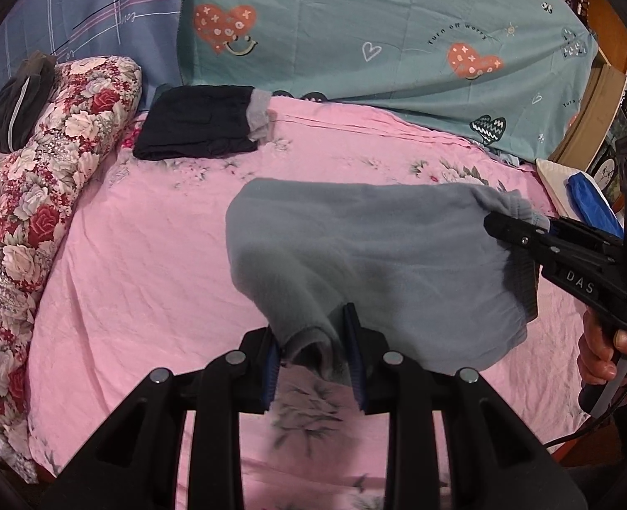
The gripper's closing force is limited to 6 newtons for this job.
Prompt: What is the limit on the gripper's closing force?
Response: The gripper's closing force is limited to 6 newtons.

Prompt: What's the depth of the teal heart-print quilt at x=396, y=52 in this frame? Round it.
Response: Approx. 0.42 m

Prompt: What's the spatial distance between the pink flowered bedsheet at x=147, y=272 and the spot at x=374, y=255? Round it.
Response: Approx. 0.28 m

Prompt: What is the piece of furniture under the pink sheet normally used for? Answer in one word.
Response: Sleeping

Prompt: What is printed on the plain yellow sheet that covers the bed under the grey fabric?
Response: The sheet under the grey fabric is pink with a flower pattern, not plain yellow.

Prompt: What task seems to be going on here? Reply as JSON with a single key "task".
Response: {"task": "folding a piece of grey fabric on a bed"}

